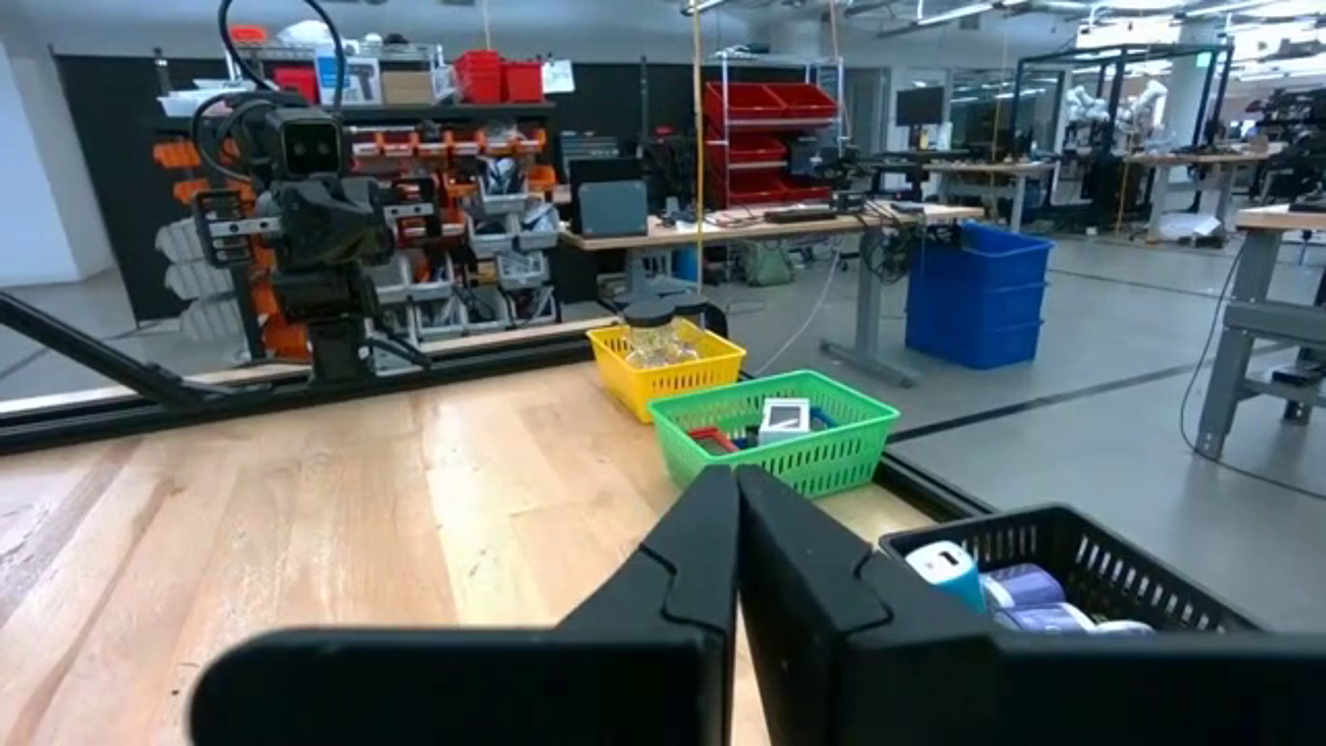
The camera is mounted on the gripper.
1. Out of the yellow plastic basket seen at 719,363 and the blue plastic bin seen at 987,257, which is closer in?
the yellow plastic basket
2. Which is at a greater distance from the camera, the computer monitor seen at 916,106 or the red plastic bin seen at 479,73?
the computer monitor
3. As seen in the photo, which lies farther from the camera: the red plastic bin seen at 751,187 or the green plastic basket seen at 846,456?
the red plastic bin
